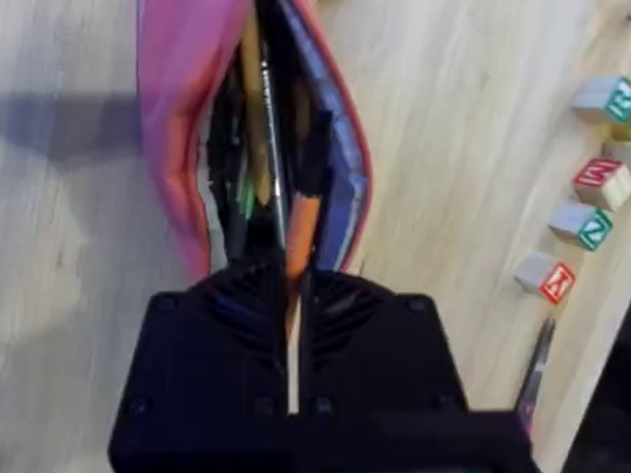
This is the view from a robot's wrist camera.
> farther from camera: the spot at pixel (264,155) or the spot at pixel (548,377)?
The spot at pixel (548,377).
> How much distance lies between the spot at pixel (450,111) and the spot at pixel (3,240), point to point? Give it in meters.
Approximately 0.315 m.
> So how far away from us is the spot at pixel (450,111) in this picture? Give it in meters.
Approximately 0.382 m.
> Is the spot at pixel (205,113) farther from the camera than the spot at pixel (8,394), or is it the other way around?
The spot at pixel (8,394).
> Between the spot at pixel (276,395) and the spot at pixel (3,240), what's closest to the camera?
The spot at pixel (276,395).
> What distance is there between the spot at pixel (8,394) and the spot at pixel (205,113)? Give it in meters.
Approximately 0.225 m.
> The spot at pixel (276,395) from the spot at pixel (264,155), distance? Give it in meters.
Approximately 0.185 m.
